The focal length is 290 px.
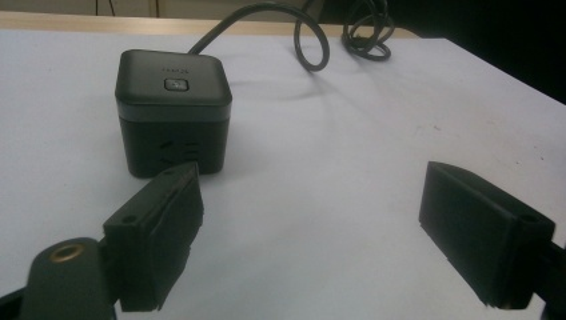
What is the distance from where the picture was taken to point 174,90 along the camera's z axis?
0.157 m

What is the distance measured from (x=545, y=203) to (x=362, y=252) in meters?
0.209

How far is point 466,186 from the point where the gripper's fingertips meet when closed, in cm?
5.3

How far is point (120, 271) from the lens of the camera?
6.2cm

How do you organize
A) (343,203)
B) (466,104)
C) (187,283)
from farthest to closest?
(466,104), (343,203), (187,283)

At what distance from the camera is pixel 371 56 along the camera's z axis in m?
0.409

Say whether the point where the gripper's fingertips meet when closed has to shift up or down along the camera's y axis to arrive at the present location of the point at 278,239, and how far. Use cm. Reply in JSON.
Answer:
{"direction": "down", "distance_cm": 4.0}

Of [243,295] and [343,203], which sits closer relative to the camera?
[243,295]

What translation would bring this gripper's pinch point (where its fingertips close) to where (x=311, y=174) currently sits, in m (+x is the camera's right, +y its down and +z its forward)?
(0.012, 0.003, 0.107)

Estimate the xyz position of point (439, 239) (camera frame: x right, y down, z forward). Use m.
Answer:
(0.048, 0.024, 0.088)

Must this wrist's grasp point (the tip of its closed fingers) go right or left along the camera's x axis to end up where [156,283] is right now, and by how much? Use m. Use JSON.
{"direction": "left", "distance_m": 0.038}

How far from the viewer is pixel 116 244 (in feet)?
0.198

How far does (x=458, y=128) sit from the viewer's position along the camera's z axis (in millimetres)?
327

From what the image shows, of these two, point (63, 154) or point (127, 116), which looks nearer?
point (127, 116)

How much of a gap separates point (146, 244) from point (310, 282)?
119 mm

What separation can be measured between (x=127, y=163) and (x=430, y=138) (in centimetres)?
27.8

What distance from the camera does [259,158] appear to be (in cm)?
22.0

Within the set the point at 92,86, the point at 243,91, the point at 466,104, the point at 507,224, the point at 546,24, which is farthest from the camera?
the point at 546,24

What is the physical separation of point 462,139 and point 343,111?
0.136 meters

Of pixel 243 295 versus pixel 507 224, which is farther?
pixel 243 295

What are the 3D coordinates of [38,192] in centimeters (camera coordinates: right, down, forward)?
(-13.7, 1.8, 16.0)

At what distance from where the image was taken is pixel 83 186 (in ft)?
0.557

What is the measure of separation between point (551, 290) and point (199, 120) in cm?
15.2

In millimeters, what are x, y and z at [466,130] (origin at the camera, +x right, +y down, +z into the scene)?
(210, -35, 330)

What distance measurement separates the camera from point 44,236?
0.476ft

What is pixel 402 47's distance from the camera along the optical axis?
48.8 centimetres

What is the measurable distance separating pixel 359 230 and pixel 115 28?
1.203ft
